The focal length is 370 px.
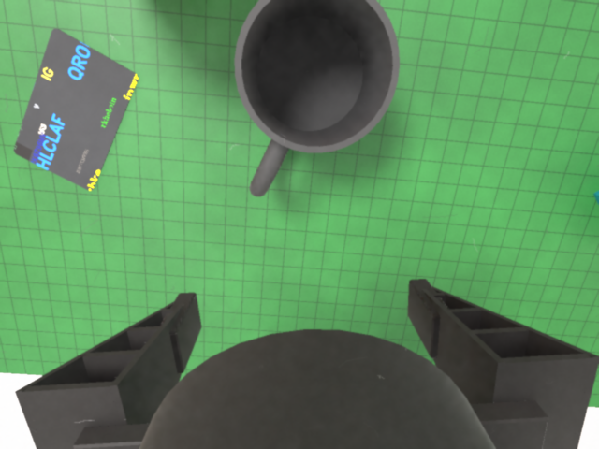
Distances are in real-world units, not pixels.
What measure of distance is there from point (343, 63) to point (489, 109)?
0.101m

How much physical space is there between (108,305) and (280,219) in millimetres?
151

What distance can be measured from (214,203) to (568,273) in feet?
0.892

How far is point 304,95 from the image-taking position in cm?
23.1

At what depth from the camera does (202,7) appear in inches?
8.56

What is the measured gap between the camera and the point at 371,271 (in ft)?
0.915

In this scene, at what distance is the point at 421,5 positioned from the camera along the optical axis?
8.63 inches

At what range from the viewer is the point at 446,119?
24.2 centimetres

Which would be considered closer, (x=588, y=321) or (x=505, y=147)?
(x=505, y=147)

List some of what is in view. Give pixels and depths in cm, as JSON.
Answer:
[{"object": "card", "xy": [74, 110], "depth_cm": 23.5}, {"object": "mug", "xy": [314, 75], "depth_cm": 22.7}]

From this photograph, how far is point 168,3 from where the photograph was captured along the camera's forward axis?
216mm

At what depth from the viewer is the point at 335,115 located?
236 mm

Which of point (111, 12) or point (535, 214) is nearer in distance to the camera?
point (111, 12)

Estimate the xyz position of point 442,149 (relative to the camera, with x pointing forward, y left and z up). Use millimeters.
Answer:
(248, -96, 51)

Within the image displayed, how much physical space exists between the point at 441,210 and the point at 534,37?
119 millimetres

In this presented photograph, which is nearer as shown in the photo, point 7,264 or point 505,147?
point 505,147

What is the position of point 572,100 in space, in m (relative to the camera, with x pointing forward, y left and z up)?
(0.239, -0.177, 0.080)

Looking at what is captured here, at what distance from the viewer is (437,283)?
0.930ft
